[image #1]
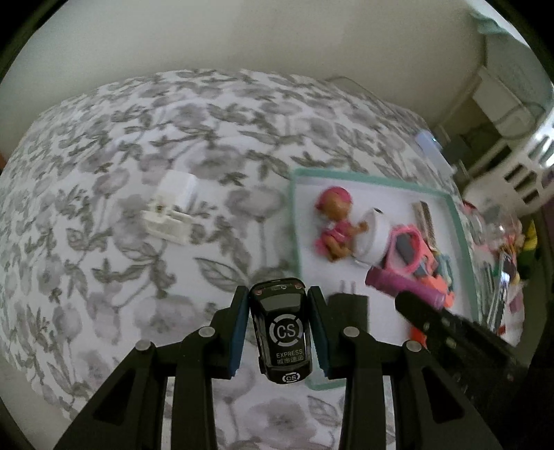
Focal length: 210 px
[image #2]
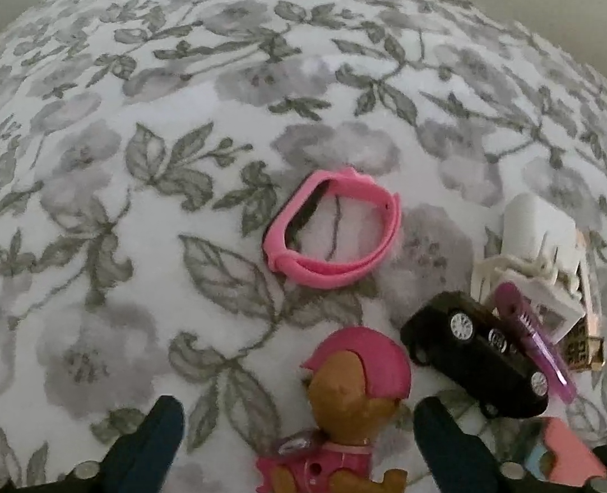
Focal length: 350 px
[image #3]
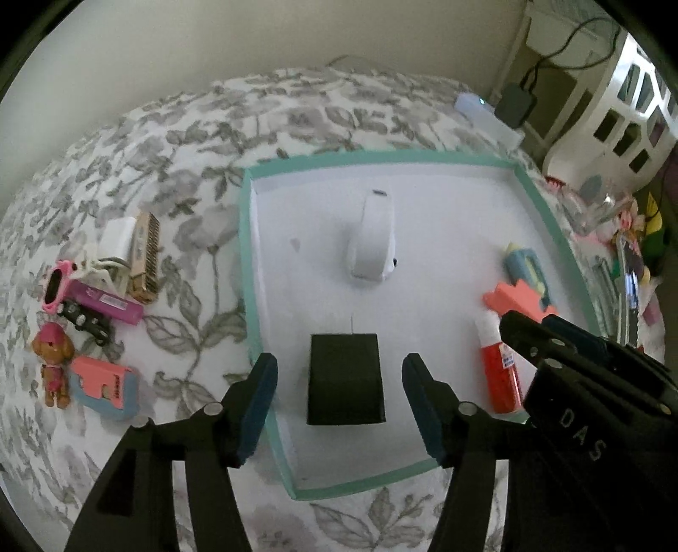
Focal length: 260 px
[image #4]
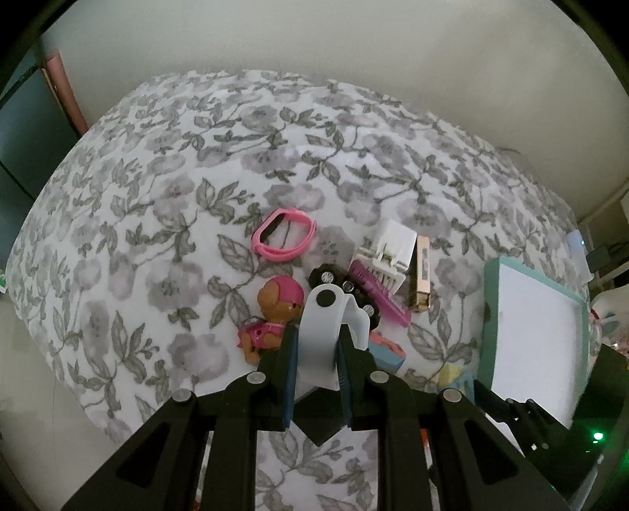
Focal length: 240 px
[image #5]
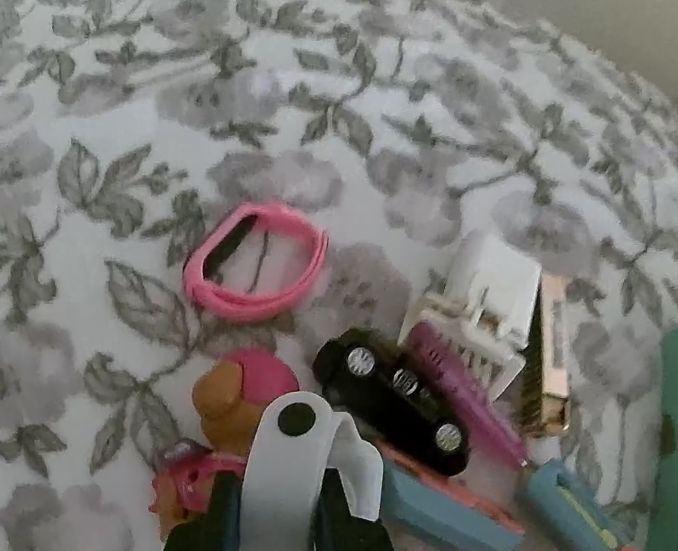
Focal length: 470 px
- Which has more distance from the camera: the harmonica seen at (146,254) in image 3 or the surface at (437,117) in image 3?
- the surface at (437,117) in image 3
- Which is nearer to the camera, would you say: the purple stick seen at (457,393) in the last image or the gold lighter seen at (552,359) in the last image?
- the purple stick
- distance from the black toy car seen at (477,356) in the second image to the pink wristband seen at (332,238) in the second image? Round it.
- 8 centimetres
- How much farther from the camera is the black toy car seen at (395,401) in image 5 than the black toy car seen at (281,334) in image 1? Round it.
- 7 centimetres
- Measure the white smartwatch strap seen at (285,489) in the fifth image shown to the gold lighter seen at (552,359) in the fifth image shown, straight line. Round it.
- 15 centimetres
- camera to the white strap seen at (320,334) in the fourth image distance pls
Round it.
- 11 centimetres
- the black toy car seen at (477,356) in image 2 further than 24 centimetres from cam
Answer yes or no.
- no
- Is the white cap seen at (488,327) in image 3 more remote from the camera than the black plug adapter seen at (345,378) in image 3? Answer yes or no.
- yes
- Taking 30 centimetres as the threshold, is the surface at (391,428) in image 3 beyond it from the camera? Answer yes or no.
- no
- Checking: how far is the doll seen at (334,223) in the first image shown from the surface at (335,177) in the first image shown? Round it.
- 7 centimetres
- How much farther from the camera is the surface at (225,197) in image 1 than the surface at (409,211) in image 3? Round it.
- 3 centimetres
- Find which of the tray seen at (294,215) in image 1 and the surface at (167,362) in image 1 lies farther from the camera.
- the tray seen at (294,215) in image 1
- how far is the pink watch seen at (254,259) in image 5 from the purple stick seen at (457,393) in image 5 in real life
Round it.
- 11 centimetres
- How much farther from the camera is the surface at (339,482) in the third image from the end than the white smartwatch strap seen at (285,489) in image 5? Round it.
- 3 centimetres
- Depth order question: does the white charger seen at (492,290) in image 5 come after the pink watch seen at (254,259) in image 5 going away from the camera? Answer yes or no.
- no
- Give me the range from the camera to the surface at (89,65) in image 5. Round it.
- 27 centimetres
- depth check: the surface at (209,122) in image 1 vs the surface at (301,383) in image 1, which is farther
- the surface at (209,122) in image 1
